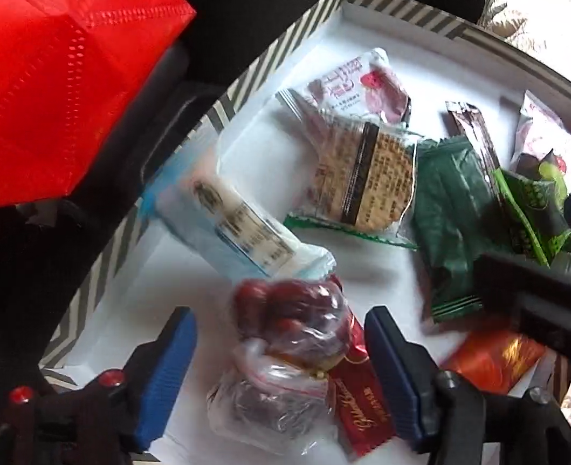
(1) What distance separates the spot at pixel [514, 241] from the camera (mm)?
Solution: 138 millimeters
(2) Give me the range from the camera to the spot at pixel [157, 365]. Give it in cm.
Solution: 8 centimeters
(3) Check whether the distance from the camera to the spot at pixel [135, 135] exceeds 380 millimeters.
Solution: No
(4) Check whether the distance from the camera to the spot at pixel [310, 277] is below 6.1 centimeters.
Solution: No
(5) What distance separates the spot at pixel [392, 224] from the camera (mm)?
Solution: 153 millimeters
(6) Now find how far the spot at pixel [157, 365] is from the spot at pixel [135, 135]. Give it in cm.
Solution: 16 centimeters
